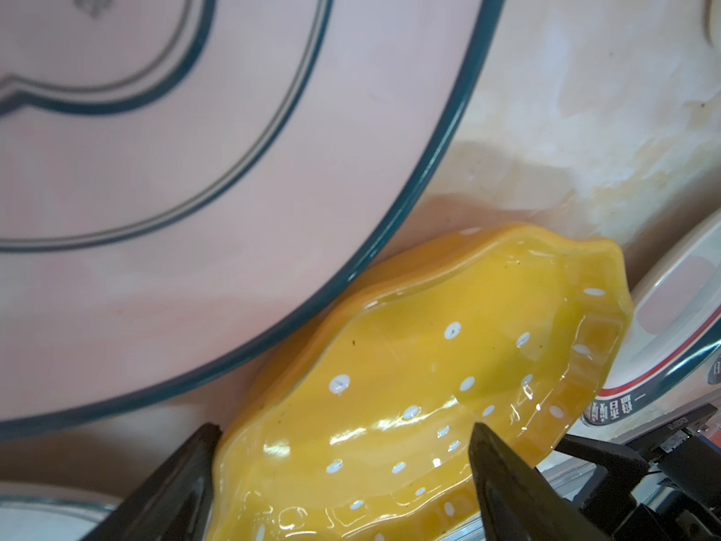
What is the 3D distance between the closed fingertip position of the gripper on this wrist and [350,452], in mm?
41

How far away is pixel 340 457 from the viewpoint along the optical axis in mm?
127

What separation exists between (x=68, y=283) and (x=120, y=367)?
0.03 meters

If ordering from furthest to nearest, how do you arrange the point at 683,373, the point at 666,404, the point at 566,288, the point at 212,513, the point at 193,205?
the point at 666,404 → the point at 683,373 → the point at 566,288 → the point at 212,513 → the point at 193,205

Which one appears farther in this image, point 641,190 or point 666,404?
point 666,404

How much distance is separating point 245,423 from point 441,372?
79 millimetres

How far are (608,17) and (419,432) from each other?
0.513 ft

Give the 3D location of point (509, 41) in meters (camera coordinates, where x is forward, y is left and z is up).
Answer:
(0.084, -0.041, 0.059)

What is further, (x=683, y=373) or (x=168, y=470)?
(x=683, y=373)

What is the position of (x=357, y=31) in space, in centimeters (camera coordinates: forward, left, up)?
(6.5, 0.1, 4.9)

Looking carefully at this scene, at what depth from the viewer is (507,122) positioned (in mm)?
97

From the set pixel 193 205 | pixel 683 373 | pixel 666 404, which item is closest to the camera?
pixel 193 205

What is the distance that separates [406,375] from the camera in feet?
0.40

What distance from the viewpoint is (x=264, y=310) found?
92 millimetres

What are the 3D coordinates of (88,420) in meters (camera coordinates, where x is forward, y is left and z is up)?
(0.087, 0.081, -0.042)

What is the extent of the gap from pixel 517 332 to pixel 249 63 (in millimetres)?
137

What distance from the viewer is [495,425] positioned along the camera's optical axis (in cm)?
16.5

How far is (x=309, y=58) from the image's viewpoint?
0.208 feet

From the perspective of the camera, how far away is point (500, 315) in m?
0.13

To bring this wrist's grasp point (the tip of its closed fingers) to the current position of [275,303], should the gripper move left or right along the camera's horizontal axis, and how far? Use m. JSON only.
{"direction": "left", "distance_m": 0.021}

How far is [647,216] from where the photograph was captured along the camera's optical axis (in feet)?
0.51

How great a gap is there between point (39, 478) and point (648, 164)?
0.821 ft

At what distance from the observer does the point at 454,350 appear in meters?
0.13

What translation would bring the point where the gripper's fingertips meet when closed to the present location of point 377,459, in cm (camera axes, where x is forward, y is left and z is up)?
(4.4, -1.3, -3.1)

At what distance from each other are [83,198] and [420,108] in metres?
0.08

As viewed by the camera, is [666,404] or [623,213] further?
[666,404]

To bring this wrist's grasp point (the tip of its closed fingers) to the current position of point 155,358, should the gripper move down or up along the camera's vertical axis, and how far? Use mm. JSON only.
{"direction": "up", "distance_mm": 25}
